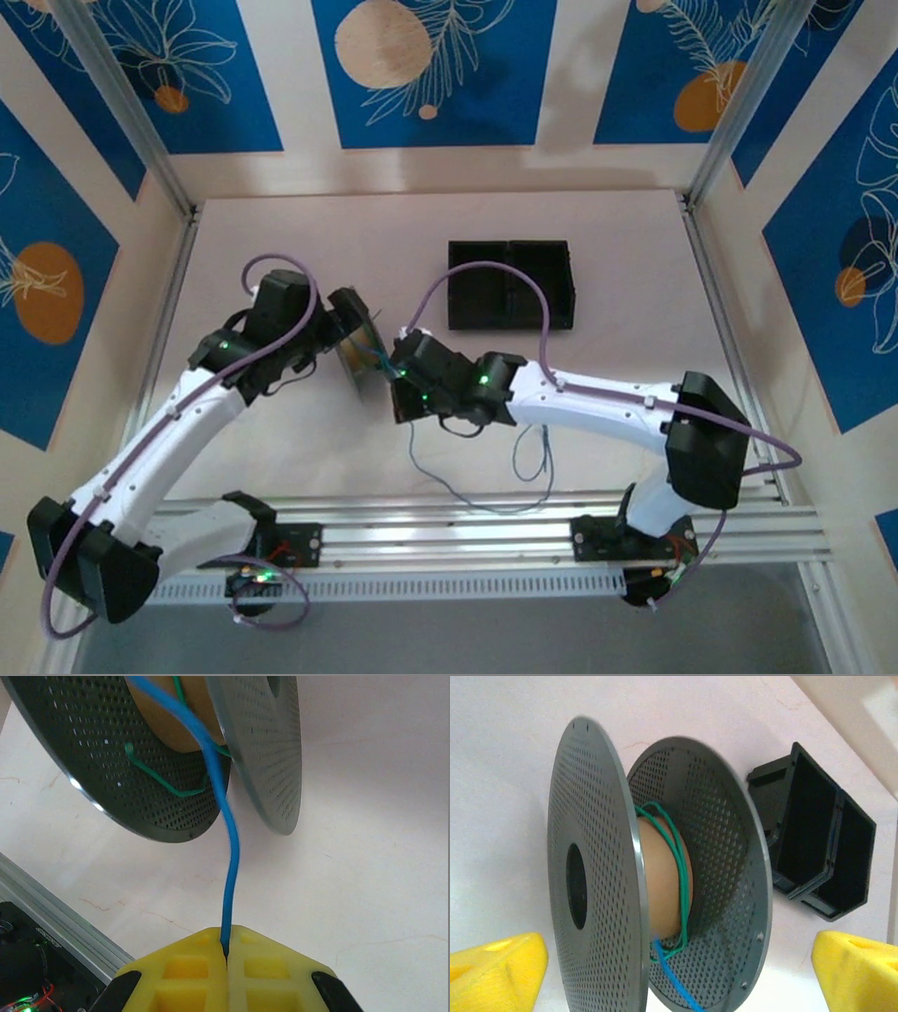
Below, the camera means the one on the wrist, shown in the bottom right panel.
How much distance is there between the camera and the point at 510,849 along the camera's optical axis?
0.241 metres

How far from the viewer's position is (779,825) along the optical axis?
0.323m

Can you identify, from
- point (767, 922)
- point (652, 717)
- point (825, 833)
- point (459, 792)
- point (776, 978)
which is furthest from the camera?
point (776, 978)

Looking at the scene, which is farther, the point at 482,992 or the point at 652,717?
the point at 652,717

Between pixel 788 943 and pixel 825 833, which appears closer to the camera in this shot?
pixel 825 833

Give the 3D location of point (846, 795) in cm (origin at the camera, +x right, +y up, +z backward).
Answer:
(26.3, 7.4, -41.6)

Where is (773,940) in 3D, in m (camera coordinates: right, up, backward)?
(0.152, -0.148, -0.420)

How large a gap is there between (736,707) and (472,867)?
39.4 cm

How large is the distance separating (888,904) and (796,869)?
1.390ft

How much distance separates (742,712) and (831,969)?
0.416m

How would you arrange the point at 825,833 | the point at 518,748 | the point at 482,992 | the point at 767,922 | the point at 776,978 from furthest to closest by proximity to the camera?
the point at 776,978, the point at 825,833, the point at 518,748, the point at 767,922, the point at 482,992

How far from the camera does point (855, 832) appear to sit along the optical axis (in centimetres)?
47.5

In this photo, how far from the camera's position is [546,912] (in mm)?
254

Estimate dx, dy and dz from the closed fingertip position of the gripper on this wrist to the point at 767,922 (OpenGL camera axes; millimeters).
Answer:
(41, -1, -31)

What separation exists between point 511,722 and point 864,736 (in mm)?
651

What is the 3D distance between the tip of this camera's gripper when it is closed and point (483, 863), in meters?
0.214

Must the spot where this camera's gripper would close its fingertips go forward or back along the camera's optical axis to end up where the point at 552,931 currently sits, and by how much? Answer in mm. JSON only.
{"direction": "forward", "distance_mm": 163}

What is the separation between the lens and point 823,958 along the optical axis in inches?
3.44

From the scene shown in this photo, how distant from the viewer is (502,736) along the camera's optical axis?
0.245 metres

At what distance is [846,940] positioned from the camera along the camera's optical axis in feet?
0.265

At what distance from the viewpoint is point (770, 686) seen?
1.520ft

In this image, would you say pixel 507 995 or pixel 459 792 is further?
pixel 459 792

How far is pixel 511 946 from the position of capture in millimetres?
80

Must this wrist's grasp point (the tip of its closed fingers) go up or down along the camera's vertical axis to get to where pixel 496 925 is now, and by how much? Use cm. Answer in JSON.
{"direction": "down", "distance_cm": 3.4}

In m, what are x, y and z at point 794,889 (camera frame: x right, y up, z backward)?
(0.170, -0.065, -0.387)

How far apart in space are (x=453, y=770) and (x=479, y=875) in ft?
0.290

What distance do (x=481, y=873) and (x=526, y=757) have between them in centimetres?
11.1
